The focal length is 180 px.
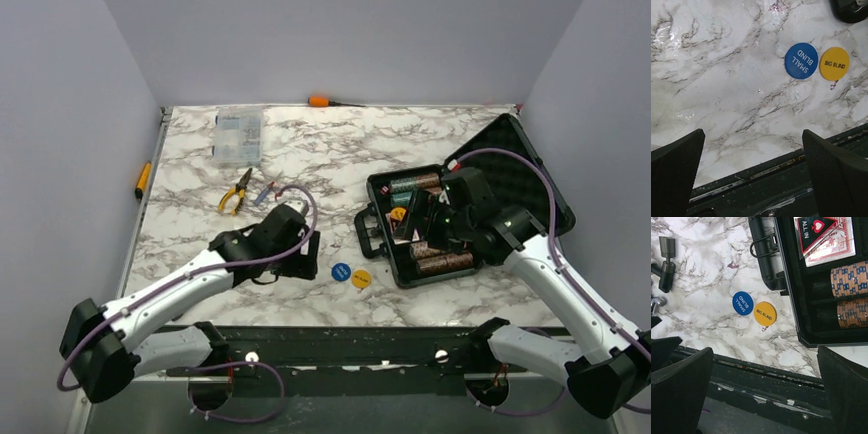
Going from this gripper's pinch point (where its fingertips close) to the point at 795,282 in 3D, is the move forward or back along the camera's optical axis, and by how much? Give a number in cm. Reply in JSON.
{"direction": "forward", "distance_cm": 10.1}

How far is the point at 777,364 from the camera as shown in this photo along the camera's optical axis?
36.8 cm

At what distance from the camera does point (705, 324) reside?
440 mm

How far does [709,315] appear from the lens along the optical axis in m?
0.422

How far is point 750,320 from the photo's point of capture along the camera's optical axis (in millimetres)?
366

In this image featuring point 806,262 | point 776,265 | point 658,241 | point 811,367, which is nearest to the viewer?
point 806,262

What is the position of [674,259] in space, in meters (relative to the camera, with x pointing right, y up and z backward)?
(-0.196, 0.152, -0.421)

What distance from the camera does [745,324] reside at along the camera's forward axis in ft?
1.231

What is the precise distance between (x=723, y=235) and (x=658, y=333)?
0.382 meters

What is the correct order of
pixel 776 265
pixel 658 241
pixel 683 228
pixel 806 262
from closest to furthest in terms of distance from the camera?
1. pixel 806 262
2. pixel 776 265
3. pixel 683 228
4. pixel 658 241

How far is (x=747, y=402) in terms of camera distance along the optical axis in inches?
17.75

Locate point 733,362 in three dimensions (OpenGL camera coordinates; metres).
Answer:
(-0.063, -0.091, -0.437)

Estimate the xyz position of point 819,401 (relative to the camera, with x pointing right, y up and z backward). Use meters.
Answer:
(0.121, -0.153, -0.344)

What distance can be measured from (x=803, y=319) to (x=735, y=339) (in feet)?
0.623

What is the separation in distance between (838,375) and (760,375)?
12.67 inches

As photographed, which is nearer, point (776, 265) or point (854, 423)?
point (854, 423)

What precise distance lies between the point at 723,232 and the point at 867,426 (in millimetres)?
357

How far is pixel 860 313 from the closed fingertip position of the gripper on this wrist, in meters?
0.143

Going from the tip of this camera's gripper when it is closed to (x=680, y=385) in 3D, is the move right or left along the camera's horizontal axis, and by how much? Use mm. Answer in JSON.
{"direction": "left", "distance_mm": 47}

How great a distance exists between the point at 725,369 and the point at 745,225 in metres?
0.331

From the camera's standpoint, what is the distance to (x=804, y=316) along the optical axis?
0.260 m

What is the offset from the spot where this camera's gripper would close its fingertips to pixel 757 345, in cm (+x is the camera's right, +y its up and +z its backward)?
(-0.9, -2.2, -22.9)

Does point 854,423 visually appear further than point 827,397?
No

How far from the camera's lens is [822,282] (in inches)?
10.25

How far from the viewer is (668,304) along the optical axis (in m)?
0.488

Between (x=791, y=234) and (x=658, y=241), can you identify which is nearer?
(x=791, y=234)

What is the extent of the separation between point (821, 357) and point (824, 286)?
6.31 inches
